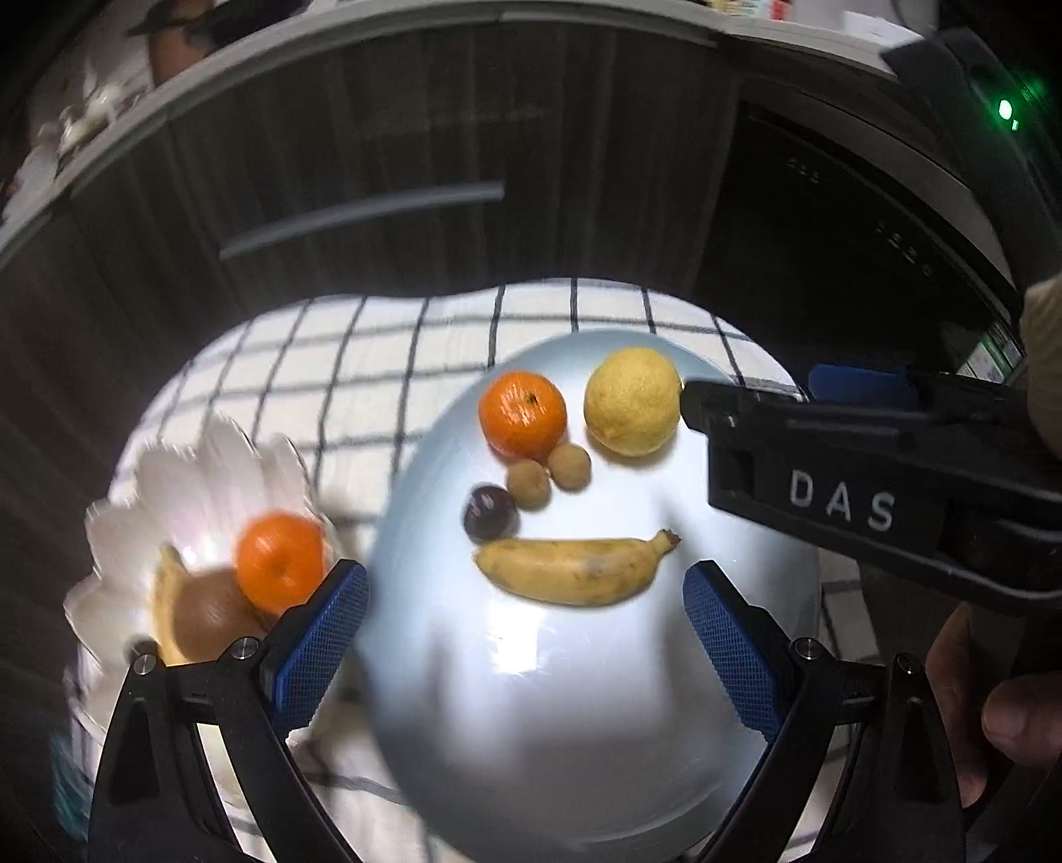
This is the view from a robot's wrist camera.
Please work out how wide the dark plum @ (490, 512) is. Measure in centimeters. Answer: 3 centimeters
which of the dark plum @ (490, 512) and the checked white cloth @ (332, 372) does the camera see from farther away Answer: the checked white cloth
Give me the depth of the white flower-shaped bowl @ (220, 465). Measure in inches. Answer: 7 inches
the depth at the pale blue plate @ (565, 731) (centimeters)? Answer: 15 centimeters
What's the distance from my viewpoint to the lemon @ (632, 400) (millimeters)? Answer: 196 millimeters
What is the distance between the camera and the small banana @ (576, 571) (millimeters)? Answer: 172 millimeters
